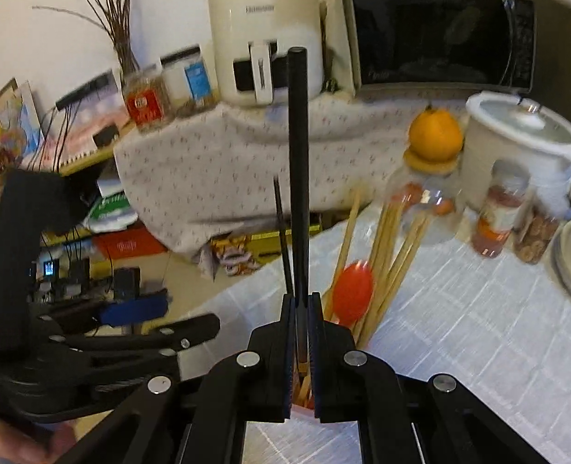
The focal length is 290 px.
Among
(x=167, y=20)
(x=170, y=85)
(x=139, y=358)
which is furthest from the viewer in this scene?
(x=167, y=20)

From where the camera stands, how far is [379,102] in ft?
1.74

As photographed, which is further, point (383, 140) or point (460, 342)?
point (383, 140)

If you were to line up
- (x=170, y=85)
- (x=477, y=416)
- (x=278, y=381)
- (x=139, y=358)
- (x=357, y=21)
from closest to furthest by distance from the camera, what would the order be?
1. (x=477, y=416)
2. (x=278, y=381)
3. (x=139, y=358)
4. (x=357, y=21)
5. (x=170, y=85)

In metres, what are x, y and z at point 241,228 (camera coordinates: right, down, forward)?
(-0.108, -0.008, 0.701)

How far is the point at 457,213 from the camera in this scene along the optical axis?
1.434ft

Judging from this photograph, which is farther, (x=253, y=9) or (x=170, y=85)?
(x=170, y=85)

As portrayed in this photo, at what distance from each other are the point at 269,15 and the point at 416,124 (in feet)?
1.14

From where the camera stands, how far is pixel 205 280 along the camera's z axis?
2.589 feet

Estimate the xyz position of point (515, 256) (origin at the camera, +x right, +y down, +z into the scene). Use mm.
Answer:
(369, 40, 348)

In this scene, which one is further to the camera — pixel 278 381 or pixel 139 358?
pixel 139 358

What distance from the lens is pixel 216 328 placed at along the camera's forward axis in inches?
7.02

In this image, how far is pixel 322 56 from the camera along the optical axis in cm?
53.5

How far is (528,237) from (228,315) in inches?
18.44

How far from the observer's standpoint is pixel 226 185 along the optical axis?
2.130 ft

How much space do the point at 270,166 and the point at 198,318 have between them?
1.658ft

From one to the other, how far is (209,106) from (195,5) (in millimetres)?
364

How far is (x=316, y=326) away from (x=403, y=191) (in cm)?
36.1

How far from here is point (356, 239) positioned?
447 mm

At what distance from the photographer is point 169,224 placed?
69.6cm

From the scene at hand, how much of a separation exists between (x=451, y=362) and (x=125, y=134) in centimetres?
83.7

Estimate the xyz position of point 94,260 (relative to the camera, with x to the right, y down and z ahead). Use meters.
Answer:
(-0.726, 0.107, 0.900)

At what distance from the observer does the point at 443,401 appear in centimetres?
5.6
